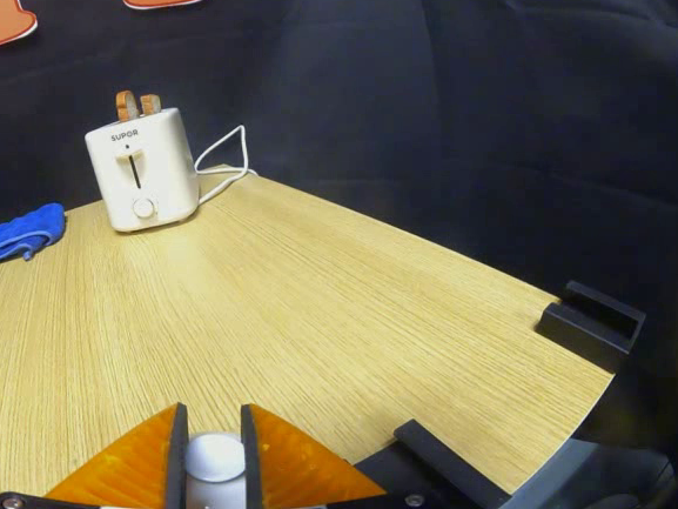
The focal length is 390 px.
Prompt: If you stretched a string from the wooden table at <300, 307> straight to the spot at <214, 459>, how long would it be? Reply in plain English.
Response: Straight-line distance, the wooden table at <300, 307> to the spot at <214, 459>: 18.2 cm.

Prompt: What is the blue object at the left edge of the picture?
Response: a cloth

Prompt: Has the spot at <214, 459> got more than 25 cm of space between it and the camera? (yes/no)
Response: no

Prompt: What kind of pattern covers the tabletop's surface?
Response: light wood grain

Prompt: Can you tell me which is farther away, the wooden table at <300, 307> or the surface at <261, 120>? Reply in plain English.
Response: Depth comparison of the wooden table at <300, 307> and the surface at <261, 120>: the farther is the surface at <261, 120>.

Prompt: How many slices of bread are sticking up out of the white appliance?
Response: two

